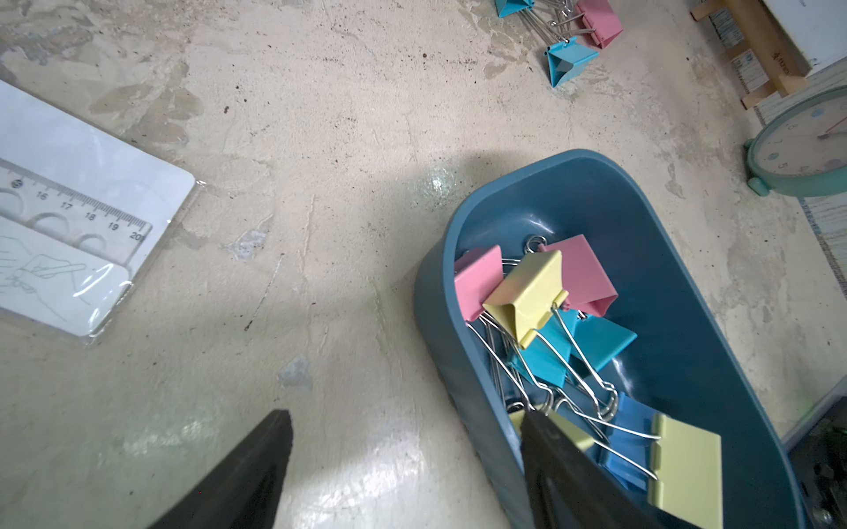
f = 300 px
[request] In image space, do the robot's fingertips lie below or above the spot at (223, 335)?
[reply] Below
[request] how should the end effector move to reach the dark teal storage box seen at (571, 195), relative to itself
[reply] 11.0 centimetres right, then 3.1 centimetres up, then 14.0 centimetres forward
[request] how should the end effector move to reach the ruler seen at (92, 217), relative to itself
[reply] 14.1 centimetres left, then 4.4 centimetres up, then 6.1 centimetres forward
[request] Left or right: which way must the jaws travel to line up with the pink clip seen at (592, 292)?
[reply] Right
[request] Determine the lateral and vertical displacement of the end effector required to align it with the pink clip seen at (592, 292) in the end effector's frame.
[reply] 11.8 centimetres right, then 2.0 centimetres down
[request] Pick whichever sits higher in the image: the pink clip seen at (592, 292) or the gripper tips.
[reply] The pink clip seen at (592, 292)
